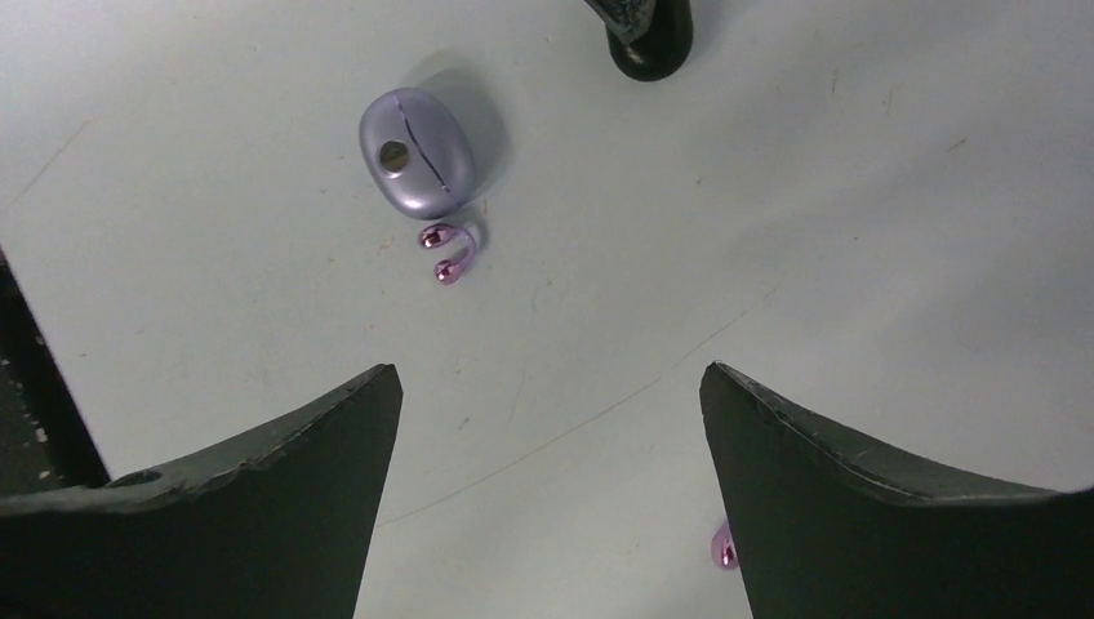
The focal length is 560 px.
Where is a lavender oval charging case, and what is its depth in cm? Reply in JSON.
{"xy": [416, 148], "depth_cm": 25.7}
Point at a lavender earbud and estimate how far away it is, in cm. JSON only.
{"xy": [435, 237], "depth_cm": 27.1}
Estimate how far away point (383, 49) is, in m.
0.284
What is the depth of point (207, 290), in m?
0.289
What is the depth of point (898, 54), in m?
0.273
